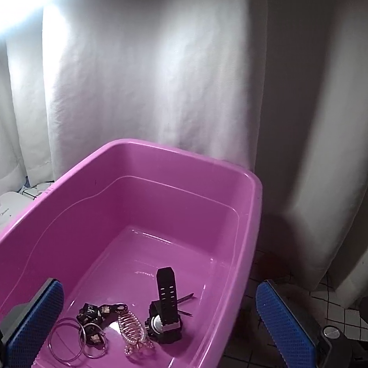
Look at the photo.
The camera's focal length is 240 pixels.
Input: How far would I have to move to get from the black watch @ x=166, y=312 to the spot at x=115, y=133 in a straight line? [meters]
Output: 0.309
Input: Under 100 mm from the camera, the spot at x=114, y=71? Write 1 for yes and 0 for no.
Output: 0
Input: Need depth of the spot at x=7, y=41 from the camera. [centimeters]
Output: 31.4
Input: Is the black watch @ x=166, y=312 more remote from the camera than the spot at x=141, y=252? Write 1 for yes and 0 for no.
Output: 0
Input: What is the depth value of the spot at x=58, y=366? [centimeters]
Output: 23.8
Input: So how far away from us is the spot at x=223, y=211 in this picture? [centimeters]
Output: 38.1
